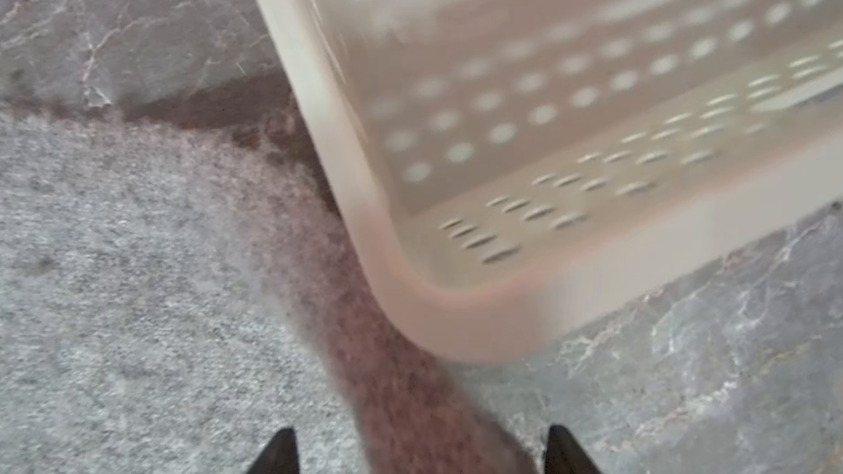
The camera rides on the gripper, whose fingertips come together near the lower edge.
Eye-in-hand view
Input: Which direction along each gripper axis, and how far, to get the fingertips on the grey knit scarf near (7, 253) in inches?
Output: 5.0 left, 0.3 up, 2.3 forward
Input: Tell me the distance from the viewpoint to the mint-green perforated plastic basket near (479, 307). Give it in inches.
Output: 3.0
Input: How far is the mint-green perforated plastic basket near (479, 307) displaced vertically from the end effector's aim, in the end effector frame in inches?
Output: 1.5 up
